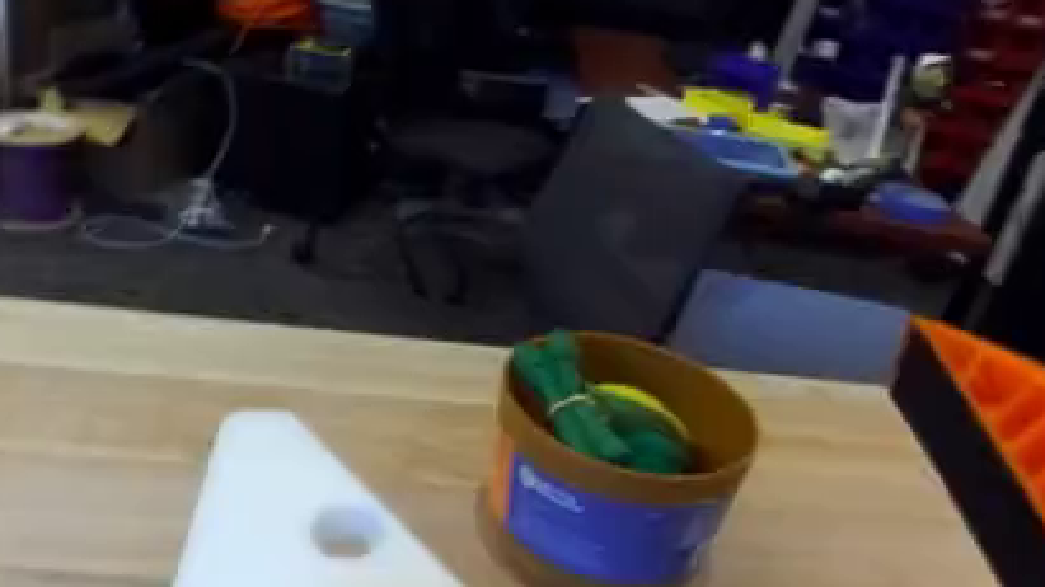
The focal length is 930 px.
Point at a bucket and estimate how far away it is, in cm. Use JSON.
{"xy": [601, 529], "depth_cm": 44.5}
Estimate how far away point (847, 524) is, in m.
0.589
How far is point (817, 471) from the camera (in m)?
0.639
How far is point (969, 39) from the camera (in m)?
3.138
